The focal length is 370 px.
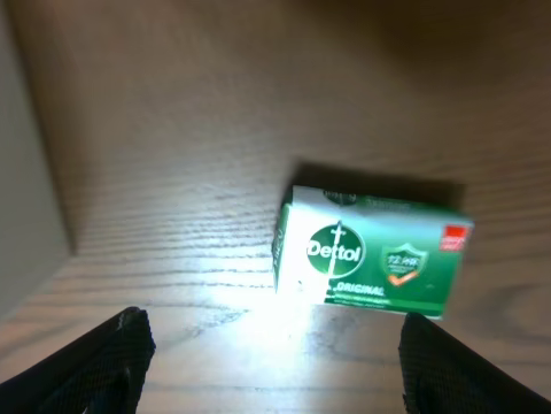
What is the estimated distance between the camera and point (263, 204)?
0.202 m

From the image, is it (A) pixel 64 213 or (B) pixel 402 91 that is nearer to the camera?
(B) pixel 402 91

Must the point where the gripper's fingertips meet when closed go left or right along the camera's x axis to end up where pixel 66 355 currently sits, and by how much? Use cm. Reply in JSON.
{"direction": "left", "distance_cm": 3.6}

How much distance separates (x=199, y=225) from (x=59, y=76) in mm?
103

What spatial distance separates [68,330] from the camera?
0.235 metres

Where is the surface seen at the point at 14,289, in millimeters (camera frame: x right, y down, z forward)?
(-119, 37, 166)

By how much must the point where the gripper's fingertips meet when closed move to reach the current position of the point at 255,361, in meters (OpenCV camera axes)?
(-0.011, 0.064, 0.143)

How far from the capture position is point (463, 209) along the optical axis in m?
0.199

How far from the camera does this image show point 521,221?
20.0 centimetres

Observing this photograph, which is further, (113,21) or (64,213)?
(64,213)

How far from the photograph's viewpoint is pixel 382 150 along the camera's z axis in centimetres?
19.0

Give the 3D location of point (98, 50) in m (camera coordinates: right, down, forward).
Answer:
(-0.086, -0.076, 0.178)

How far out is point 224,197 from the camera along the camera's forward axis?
0.201 meters

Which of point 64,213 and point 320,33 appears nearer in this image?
point 320,33

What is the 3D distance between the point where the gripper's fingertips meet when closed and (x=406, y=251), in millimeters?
106

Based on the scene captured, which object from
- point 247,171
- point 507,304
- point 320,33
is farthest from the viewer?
point 507,304

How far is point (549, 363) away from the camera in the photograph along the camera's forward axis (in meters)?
0.230

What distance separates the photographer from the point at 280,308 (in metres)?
0.224

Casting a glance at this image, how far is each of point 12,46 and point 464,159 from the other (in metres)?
0.230

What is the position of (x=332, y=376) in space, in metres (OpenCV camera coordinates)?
(0.036, 0.109, 0.239)

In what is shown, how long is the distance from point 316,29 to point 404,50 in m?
0.043

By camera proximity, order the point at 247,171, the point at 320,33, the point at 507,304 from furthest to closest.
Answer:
the point at 507,304
the point at 247,171
the point at 320,33

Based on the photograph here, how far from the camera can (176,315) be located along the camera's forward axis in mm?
228

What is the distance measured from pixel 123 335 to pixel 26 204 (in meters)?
0.136

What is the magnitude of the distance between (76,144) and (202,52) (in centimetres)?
8.3

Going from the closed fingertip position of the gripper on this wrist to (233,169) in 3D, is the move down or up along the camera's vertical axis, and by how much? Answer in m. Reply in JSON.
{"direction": "up", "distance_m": 0.054}

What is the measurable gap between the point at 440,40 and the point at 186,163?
137 millimetres
